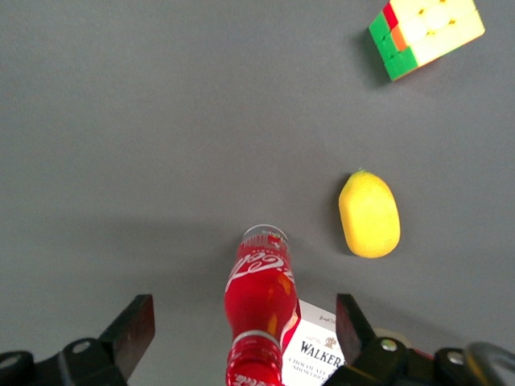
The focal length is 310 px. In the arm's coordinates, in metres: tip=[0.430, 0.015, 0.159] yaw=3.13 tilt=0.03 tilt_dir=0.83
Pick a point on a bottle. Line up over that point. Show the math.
Bottle: pixel (262, 310)
Where the gripper would land: (255, 220)
Offset right in the picture ≈ 0.009 m
Offset up in the picture ≈ -0.021 m
Picture right, in the arm's axes = (cos(yaw), sin(yaw)) = (cos(3.13), sin(3.13)) = (-1.000, 0.012)
Picture up, in the arm's axes = (-sin(yaw), cos(yaw)) = (-0.012, -1.000)
Move = offset right · picture right + offset up · picture up = 0.009 · (-1.000, 0.012) + (-0.021) · (-0.012, -1.000) = (-0.009, 0.021) m
Goal = tip + move = (0.430, 0.015) + (-0.009, 0.021) = (0.421, 0.036) m
Length of the move = √((-0.009)² + 0.021²) = 0.023 m
Already lined up (within 0.02 m)? 0.023 ≥ 0.02, so no
